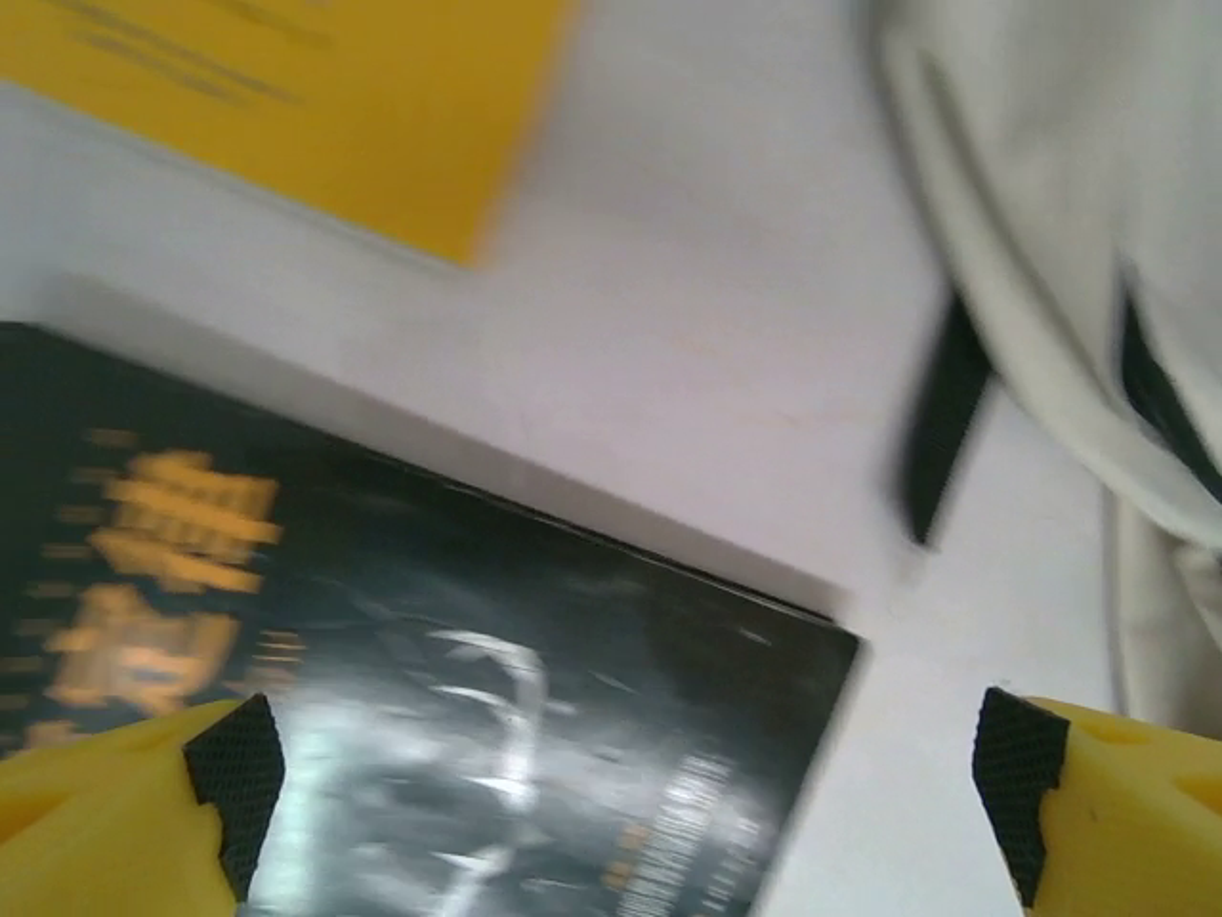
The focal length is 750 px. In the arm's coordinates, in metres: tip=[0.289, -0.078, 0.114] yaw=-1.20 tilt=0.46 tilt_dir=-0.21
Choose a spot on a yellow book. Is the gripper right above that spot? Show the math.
Yellow book: pixel (325, 96)
Going straight down, the gripper lands at: (534, 580)
Gap right in the picture ~ -0.039 m
Gap up in the picture ~ 0.101 m
Picture right, in the arm's axes = (cos(yaw), sin(yaw)) = (cos(-1.20), sin(-1.20)) = (0.362, -0.932)
Picture up, in the arm's axes = (-sin(yaw), cos(yaw)) = (0.932, 0.362)
Move = gap right * picture right + gap up * picture up = -0.039 * (0.362, -0.932) + 0.101 * (0.932, 0.362) = (0.080, 0.073) m
New position = tip + move = (0.289, -0.078) + (0.080, 0.073) = (0.369, -0.005) m
Distance to move = sqrt(0.080**2 + 0.073**2) = 0.108 m
Lined up (within 0.02 m)? 0.108 >= 0.02, so no
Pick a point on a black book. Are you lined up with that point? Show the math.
Black book: pixel (440, 707)
Going straight down, the gripper lands at: (534, 580)
Gap right in the picture ~ -0.022 m
Gap up in the picture ~ -0.028 m
Picture right, in the arm's axes = (cos(yaw), sin(yaw)) = (cos(-1.20), sin(-1.20)) = (0.362, -0.932)
Picture up, in the arm's axes = (-sin(yaw), cos(yaw)) = (0.932, 0.362)
Move = gap right * picture right + gap up * picture up = -0.022 * (0.362, -0.932) + (-0.028) * (0.932, 0.362) = (-0.034, 0.010) m
New position = tip + move = (0.289, -0.078) + (-0.034, 0.010) = (0.255, -0.068) m
Distance to move = sqrt((-0.034)**2 + 0.010**2) = 0.035 m
Lined up (within 0.02 m)? 0.035 >= 0.02, so no
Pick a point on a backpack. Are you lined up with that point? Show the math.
Backpack: pixel (1070, 230)
Going straight down, the gripper lands at: (534, 580)
Gap right in the picture ~ 0.147 m
Gap up in the picture ~ 0.083 m
Picture right, in the arm's axes = (cos(yaw), sin(yaw)) = (cos(-1.20), sin(-1.20)) = (0.362, -0.932)
Picture up, in the arm's axes = (-sin(yaw), cos(yaw)) = (0.932, 0.362)
Move = gap right * picture right + gap up * picture up = 0.147 * (0.362, -0.932) + 0.083 * (0.932, 0.362) = (0.131, -0.107) m
New position = tip + move = (0.289, -0.078) + (0.131, -0.107) = (0.420, -0.185) m
Distance to move = sqrt(0.131**2 + (-0.107)**2) = 0.169 m
Lined up (within 0.02 m)? 0.169 >= 0.02, so no
